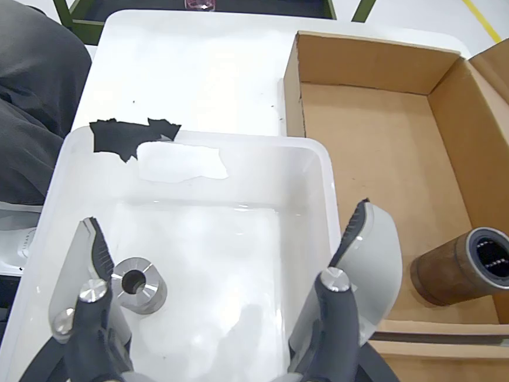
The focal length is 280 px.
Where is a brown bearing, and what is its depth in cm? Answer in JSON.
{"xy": [467, 265], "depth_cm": 20.7}
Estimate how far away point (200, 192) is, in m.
0.28
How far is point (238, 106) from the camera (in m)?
0.36
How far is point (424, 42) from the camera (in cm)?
44.3
